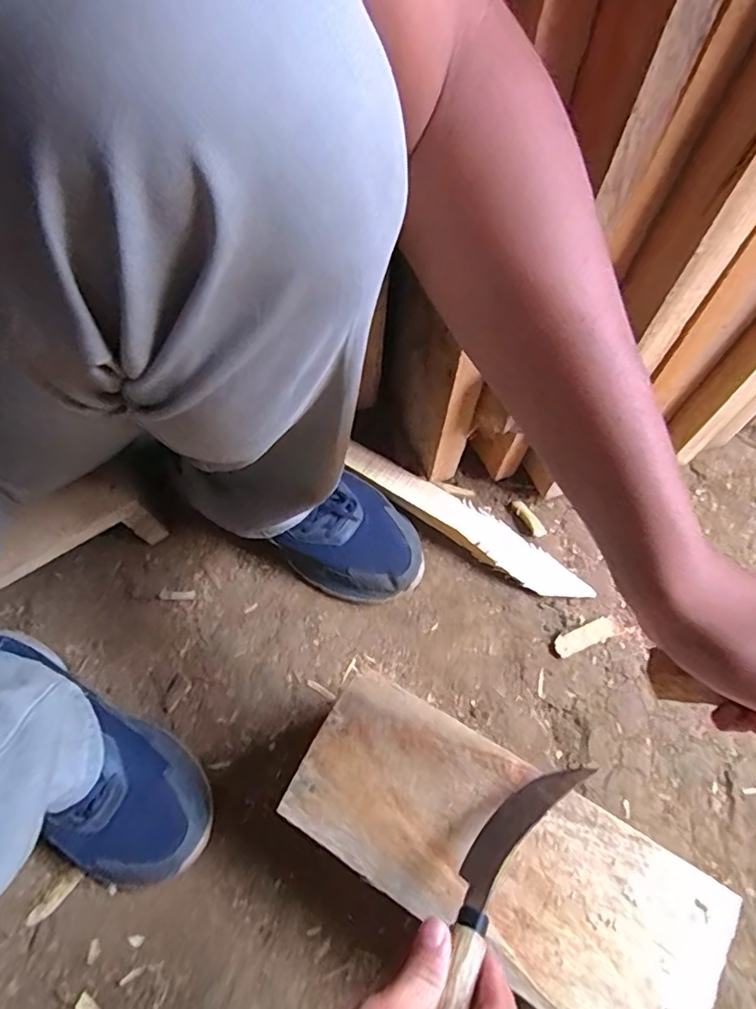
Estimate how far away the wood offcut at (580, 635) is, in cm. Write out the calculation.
Opposite edges: (553, 650), (615, 624)
Real size: about 6.7 cm
Apparent size = sqrt((615 - 553)^2 + (650 - 624)^2) = 67 px
Focal length: about 560 px
Distance = focal length * real size / apparent size = 560 * 6.7 / 67 = 56.0 cm
